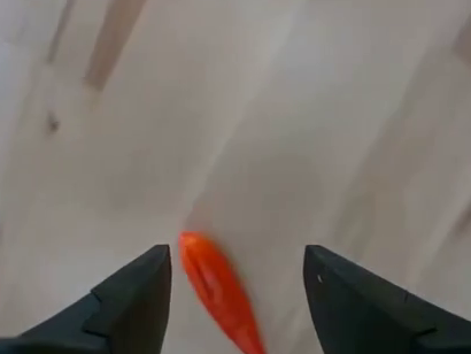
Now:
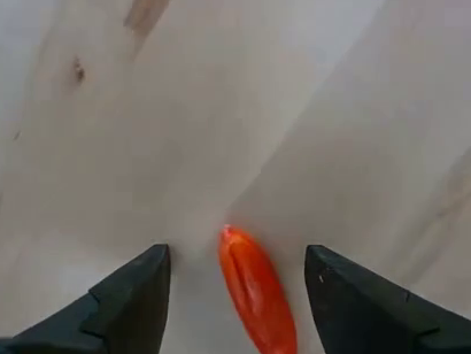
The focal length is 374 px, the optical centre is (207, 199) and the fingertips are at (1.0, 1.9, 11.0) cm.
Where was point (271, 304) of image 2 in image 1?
[230, 293]
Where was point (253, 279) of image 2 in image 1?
[210, 273]
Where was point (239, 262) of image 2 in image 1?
[196, 260]
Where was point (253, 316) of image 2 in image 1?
[215, 304]
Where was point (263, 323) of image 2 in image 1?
[225, 310]
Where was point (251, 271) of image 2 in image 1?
[207, 266]
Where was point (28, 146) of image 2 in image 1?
[19, 184]
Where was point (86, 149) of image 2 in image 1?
[65, 181]
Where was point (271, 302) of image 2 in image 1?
[230, 292]
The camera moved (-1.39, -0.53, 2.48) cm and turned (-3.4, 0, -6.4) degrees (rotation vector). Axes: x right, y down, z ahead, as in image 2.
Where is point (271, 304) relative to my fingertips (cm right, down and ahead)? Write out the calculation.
In image 1: (230, 293)
Lens distortion: small
Without the rotation = (230, 293) rotated by (3.4, 0, 6.4) degrees = (220, 272)
Shift in x = 220 - 271 = -51 px
Pixels from centre = 220 - 207 = 13 px
Depth = (focal length × move right - pixels from centre × move ahead) / shift = (374 × (-1.39) - 13 × 2.48) / (-51) = (-519.86 - 32.24) / (-51) = -552.1 / (-51) = 10.8 cm
Right of the camera = (x - centre x) × depth / focal length = (271 - 207) × 10.8 / 374 = 1.8 cm
Down from the camera = (y - centre y) × depth / focal length = (304 - 199) × 10.8 / 374 = 3.0 cm
Offset = (right, down, depth) - fingertips = (1.8, 3.0, 10.8) - (1.0, 1.9, 11.0) = (0.8, 1.1, -0.2) cm
Would closing now pinch that exact spot? maybe
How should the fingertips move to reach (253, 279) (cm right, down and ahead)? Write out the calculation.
In image 1: (210, 273)
Lens distortion: small
Without the rotation = (210, 273) rotated by (3.4, 0, 6.4) degrees = (203, 250)
Shift in x = 203 - 253 = -50 px
Pixels from centre = 203 - 207 = -4 px
Depth = (focal length × move right - pixels from centre × move ahead) / shift = (374 × (-1.39) - (-4) × 2.48) / (-50) = (-519.86 - (-9.92)) / (-50) = -509.94 / (-50) = 10.2 cm
Right of the camera = (x - centre x) × depth / focal length = (253 - 207) × 10.2 / 374 = 1.3 cm
Down from the camera = (y - centre y) × depth / focal length = (279 - 199) × 10.2 / 374 = 2.2 cm
Offset = (right, down, depth) - fingertips = (1.3, 2.2, 10.2) - (1.0, 1.9, 11.0) = (0.3, 0.3, -0.8) cm
Would closing now pinch that exact spot? yes
